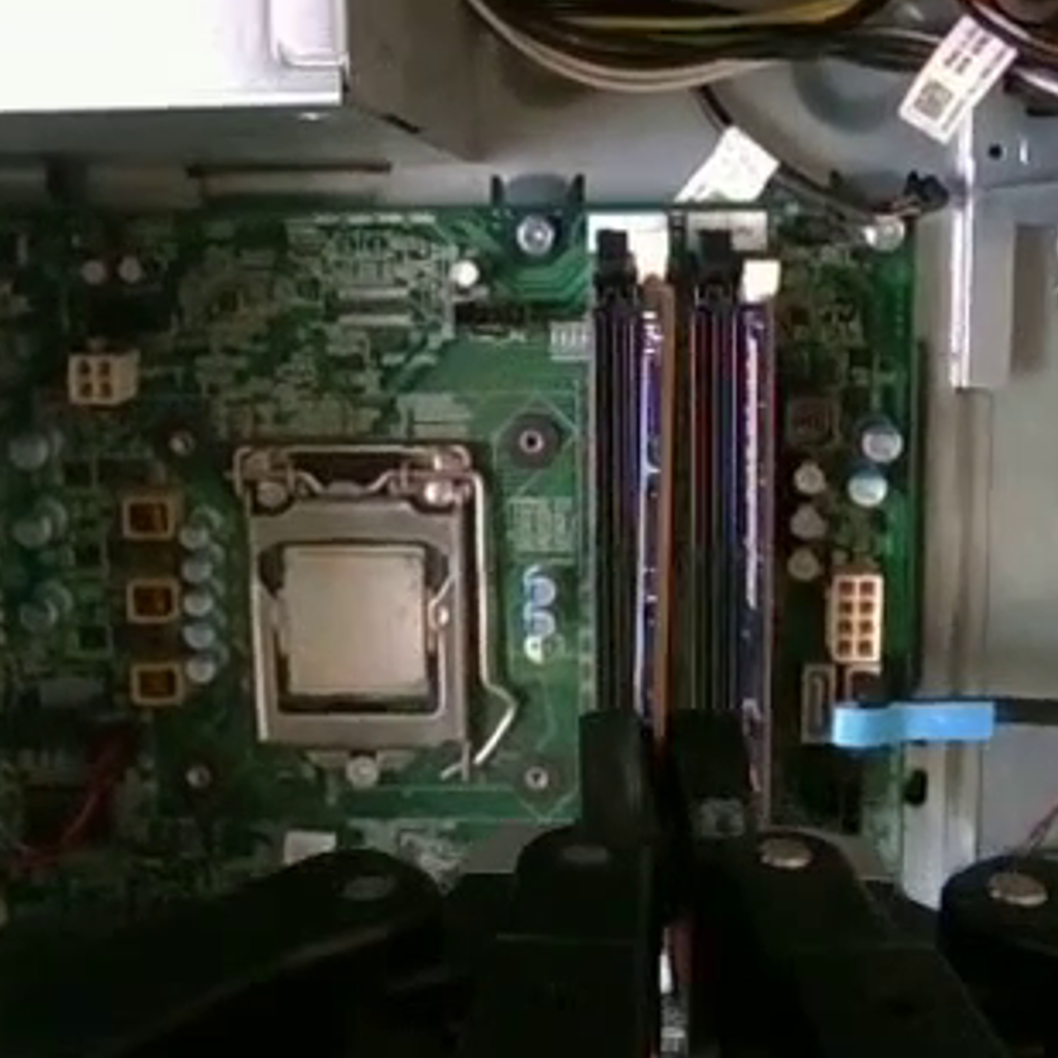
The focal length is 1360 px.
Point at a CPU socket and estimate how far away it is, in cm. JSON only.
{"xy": [364, 535], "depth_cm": 28.6}
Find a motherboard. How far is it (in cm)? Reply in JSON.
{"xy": [227, 508], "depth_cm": 29.0}
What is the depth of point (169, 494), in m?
0.286
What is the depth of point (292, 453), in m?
0.285
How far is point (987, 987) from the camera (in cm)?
10.6
